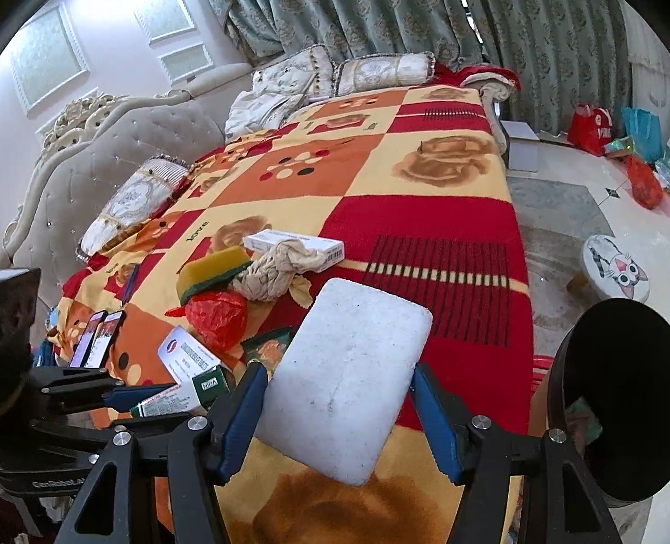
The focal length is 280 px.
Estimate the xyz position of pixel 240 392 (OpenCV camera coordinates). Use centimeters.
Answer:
(-3.4, 4.3, 8.8)

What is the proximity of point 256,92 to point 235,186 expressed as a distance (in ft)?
5.176

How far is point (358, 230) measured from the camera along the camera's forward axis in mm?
319

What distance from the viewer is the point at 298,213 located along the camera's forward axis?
389mm

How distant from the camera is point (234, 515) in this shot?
13.4cm

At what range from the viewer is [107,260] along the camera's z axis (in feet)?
2.500

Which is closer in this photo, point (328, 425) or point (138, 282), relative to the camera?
point (328, 425)

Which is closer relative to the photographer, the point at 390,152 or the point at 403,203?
the point at 403,203

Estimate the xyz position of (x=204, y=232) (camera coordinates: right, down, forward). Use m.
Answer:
(-0.240, -0.078, 0.469)

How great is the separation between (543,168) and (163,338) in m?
1.706

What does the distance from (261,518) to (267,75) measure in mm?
2381

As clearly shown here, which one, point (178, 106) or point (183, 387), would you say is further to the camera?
point (178, 106)

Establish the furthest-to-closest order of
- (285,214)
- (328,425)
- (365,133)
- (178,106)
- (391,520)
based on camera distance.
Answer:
(178,106) > (365,133) > (285,214) > (391,520) > (328,425)

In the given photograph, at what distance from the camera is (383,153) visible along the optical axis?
0.457m

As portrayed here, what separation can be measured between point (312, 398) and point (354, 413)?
1.8 cm

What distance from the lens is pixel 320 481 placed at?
5.78 inches

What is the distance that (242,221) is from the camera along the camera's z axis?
0.435 meters

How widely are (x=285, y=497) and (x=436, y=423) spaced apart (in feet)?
0.465

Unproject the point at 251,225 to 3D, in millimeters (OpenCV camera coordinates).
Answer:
(-129, -74, 413)

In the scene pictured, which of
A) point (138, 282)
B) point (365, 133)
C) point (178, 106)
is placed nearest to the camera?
point (138, 282)

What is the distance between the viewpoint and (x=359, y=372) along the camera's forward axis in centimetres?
10.4

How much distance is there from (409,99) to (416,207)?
0.647 meters

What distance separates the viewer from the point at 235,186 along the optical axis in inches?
22.88
